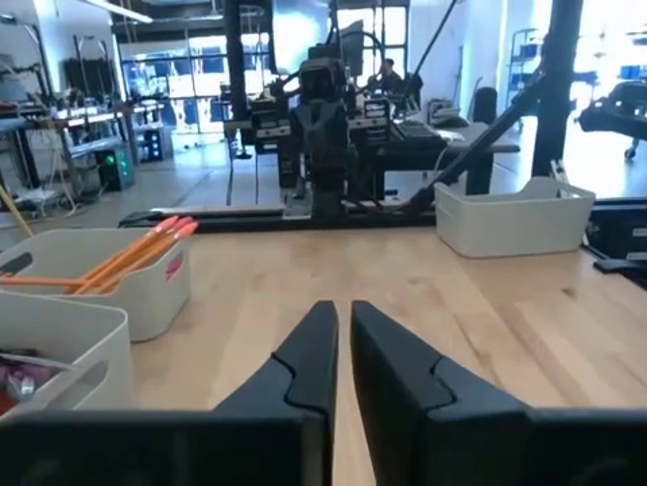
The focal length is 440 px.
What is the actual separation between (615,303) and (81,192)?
15.865 feet

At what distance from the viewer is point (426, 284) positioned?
547 mm

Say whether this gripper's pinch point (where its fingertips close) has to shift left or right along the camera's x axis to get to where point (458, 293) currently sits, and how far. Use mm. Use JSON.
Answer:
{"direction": "right", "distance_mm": 154}

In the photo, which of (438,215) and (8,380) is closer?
(8,380)

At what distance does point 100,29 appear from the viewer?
480.0cm

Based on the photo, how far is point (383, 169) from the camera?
1166mm

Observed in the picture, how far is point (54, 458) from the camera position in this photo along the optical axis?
0.035 meters

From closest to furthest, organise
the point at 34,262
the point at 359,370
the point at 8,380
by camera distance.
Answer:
the point at 359,370
the point at 8,380
the point at 34,262

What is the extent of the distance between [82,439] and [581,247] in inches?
28.36

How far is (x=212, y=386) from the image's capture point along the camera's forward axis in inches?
14.53

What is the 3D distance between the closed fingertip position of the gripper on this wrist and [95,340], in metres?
0.307

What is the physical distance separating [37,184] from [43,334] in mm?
4701

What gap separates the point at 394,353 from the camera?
0.252 ft

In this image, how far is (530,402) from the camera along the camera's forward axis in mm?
342

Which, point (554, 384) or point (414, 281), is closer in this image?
point (554, 384)

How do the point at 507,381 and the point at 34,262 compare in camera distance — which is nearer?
the point at 507,381

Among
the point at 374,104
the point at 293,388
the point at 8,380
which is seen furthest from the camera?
the point at 374,104

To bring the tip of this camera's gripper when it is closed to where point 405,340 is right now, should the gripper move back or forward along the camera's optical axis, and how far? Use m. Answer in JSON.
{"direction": "back", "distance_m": 0.027}

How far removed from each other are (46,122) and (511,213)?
4.691 meters

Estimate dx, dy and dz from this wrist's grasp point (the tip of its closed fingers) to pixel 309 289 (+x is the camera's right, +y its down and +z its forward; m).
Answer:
(-0.023, 0.038, 0.436)

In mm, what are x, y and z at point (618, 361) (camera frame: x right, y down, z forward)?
(257, 103, 389)

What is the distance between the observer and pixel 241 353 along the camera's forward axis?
417 millimetres

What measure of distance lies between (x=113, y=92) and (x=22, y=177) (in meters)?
1.427

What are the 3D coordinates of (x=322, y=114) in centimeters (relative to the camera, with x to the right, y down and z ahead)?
(-0.1, -16.5, 56.1)

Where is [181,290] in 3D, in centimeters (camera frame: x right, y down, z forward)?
(-16.4, 5.5, 49.5)

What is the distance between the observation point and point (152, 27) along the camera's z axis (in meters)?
4.832

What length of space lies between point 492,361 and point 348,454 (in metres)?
0.168
